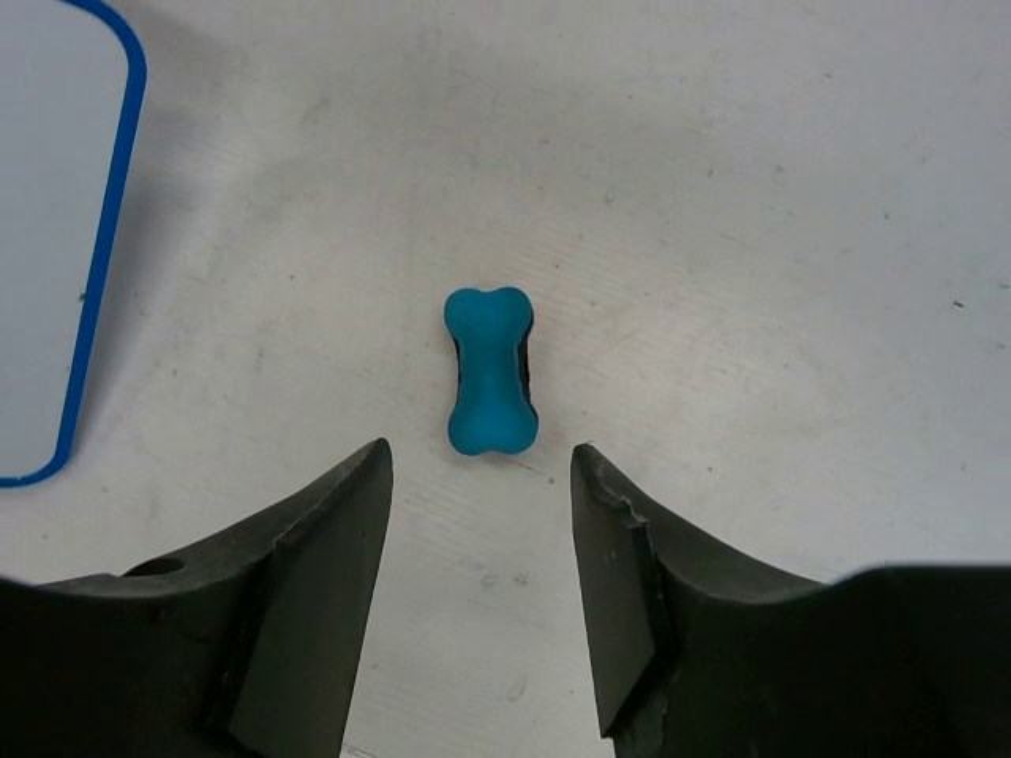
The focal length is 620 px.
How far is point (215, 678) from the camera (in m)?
0.061
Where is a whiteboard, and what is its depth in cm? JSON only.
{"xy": [71, 56], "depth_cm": 23.8}
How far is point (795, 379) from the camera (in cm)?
28.6
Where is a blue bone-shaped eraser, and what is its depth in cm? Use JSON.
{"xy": [490, 324], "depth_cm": 26.6}
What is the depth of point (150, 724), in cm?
5.6
